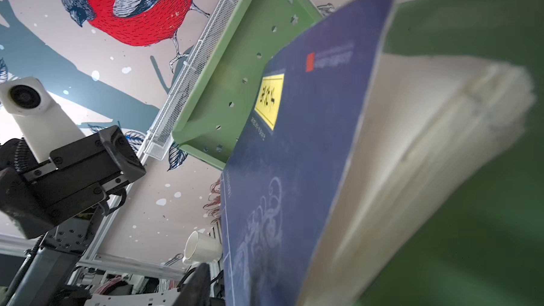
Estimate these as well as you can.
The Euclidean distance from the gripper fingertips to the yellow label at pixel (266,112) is 4.9in.
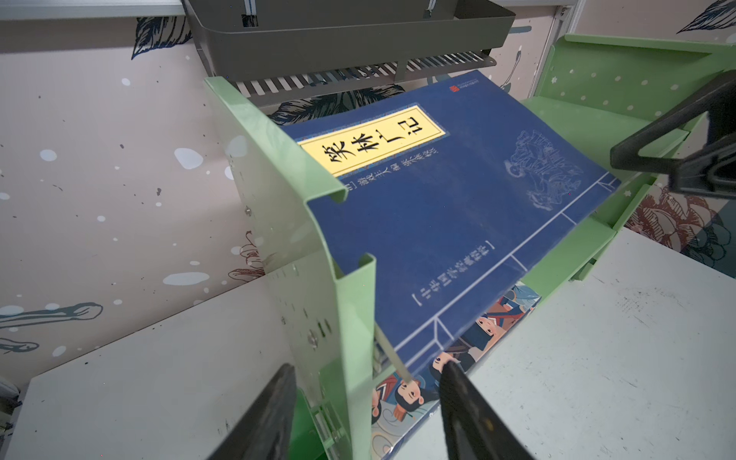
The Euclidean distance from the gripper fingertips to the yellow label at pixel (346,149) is 4.3in.
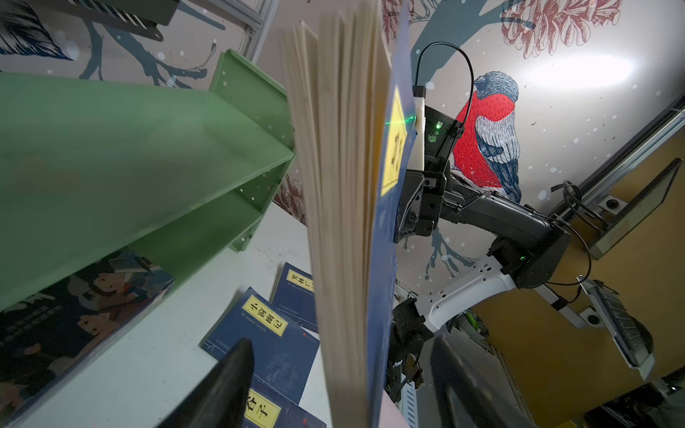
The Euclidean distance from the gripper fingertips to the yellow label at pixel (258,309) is 17.4in.
